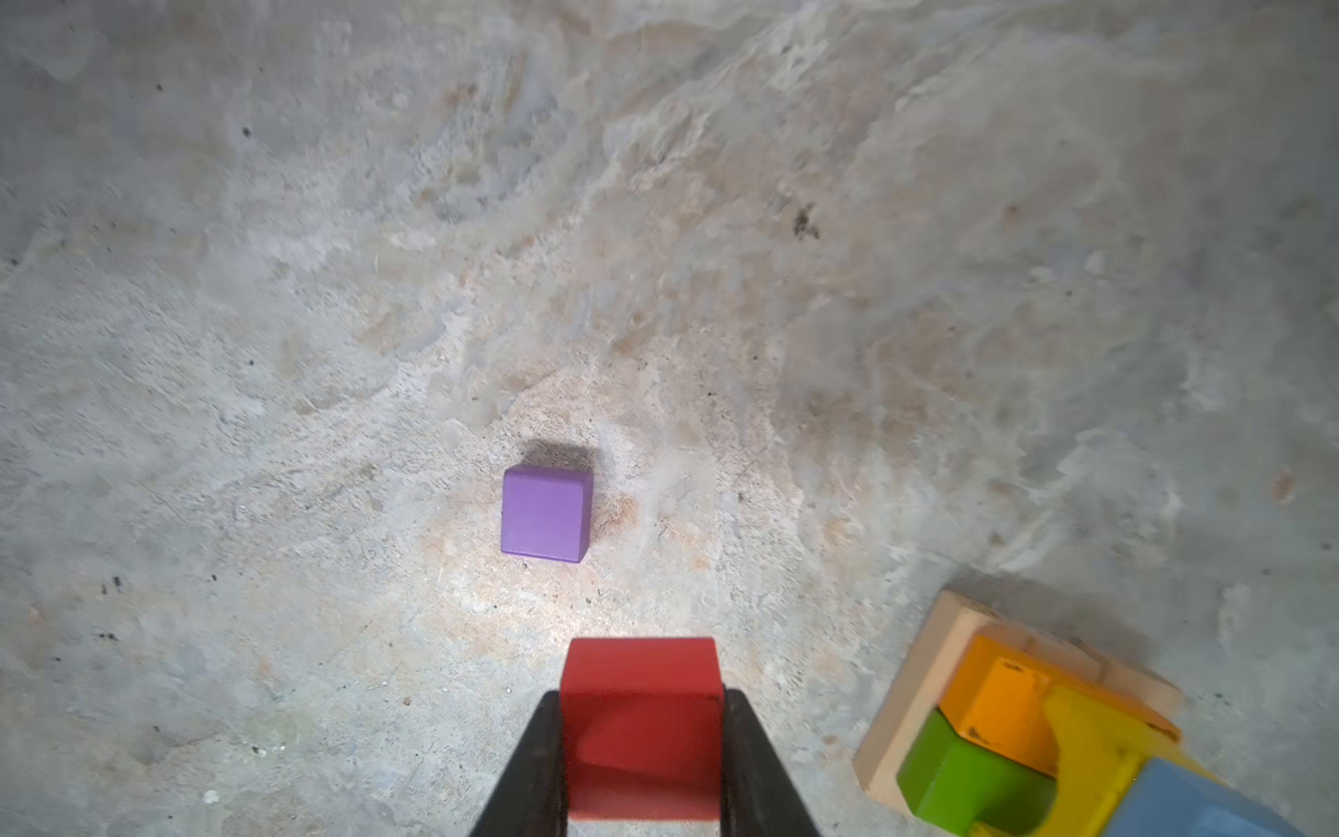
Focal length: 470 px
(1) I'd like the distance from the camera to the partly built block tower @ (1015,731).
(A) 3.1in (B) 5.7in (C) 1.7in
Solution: B
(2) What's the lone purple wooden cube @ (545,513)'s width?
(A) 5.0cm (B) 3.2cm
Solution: B
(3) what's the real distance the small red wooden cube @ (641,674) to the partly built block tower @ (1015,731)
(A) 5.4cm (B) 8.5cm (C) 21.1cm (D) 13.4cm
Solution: D
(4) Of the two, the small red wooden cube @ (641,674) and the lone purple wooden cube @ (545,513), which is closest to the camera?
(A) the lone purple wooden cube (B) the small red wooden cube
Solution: B
